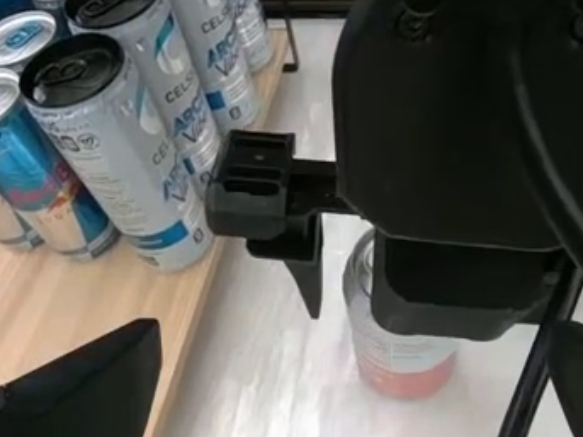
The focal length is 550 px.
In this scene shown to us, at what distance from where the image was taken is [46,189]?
0.337 meters

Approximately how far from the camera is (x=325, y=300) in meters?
0.399

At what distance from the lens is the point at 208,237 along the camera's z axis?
0.379 metres

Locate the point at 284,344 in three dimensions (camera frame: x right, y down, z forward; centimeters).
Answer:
(-0.5, 8.9, 38.4)

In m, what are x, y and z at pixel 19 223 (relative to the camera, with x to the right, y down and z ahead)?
(-0.188, 0.004, 0.382)

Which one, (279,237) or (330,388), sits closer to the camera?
(279,237)

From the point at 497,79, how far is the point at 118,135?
0.717ft

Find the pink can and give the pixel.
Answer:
(400, 342)

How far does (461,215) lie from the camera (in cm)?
11.6

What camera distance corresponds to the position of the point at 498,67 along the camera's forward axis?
9.7 centimetres

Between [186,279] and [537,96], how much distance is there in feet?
1.003

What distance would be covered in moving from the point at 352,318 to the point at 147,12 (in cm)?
19.4

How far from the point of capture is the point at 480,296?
6.12 inches

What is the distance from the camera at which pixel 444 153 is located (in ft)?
0.356

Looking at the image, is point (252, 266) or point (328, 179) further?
point (252, 266)

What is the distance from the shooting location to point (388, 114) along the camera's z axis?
0.106 metres

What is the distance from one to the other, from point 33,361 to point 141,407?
0.301m

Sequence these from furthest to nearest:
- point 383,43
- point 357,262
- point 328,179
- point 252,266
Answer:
point 252,266
point 357,262
point 328,179
point 383,43
